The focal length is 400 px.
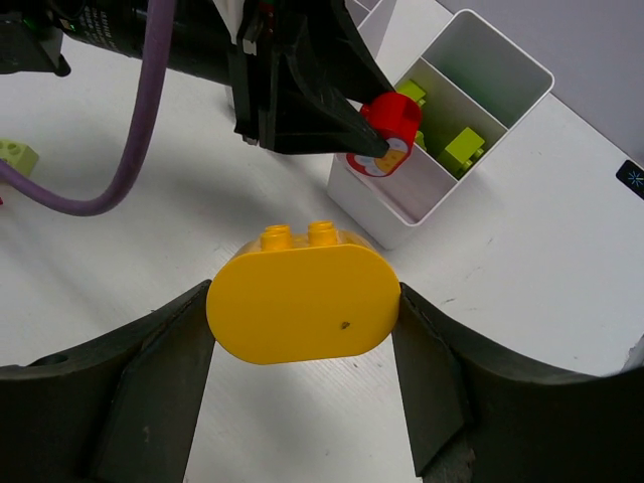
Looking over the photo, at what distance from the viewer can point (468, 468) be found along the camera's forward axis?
0.245 ft

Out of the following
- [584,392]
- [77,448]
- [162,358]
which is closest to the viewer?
[584,392]

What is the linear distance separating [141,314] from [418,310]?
0.30m

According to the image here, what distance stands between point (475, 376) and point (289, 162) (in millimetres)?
357

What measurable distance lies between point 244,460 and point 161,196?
24.6 cm

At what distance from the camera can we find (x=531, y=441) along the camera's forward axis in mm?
55

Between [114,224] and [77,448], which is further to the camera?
[114,224]

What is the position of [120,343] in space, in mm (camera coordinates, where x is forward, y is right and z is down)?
(86, -45, 21)

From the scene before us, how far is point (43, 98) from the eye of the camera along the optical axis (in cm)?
39.4

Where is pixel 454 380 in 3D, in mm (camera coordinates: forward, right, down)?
(78, 26, 27)

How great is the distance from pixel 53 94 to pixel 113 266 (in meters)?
0.20

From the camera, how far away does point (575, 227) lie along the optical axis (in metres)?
0.42

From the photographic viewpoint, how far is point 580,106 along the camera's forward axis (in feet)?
1.50

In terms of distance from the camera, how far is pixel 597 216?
425mm

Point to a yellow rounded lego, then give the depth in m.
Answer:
(302, 306), 0.127 m

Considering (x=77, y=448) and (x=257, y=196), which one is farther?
(x=257, y=196)

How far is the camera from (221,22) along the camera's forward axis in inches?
8.08

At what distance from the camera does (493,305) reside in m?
0.38
